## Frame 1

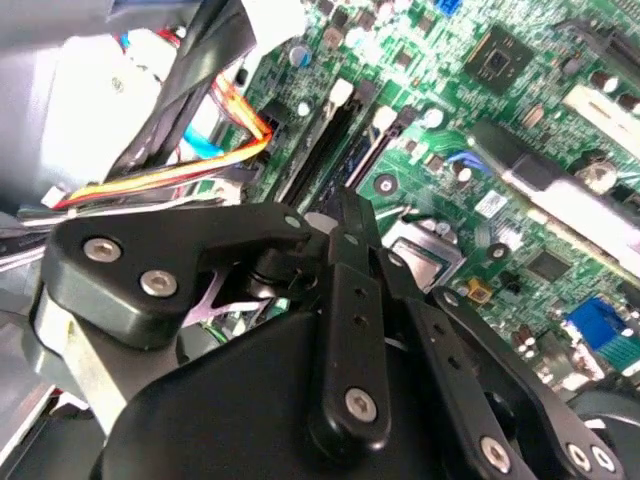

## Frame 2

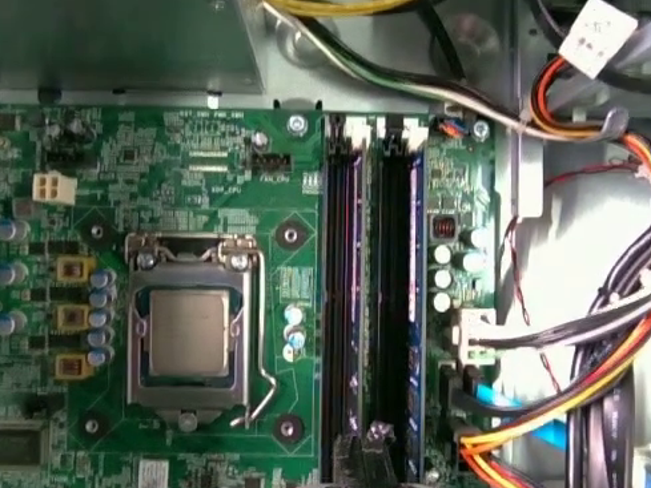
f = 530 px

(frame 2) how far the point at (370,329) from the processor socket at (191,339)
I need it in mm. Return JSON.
{"result_mm": 68}
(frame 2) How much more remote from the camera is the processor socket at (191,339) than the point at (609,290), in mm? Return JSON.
{"result_mm": 32}
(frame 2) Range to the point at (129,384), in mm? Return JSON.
{"result_mm": 198}
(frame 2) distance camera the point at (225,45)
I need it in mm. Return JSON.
{"result_mm": 171}
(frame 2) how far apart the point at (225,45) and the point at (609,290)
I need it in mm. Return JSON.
{"result_mm": 146}
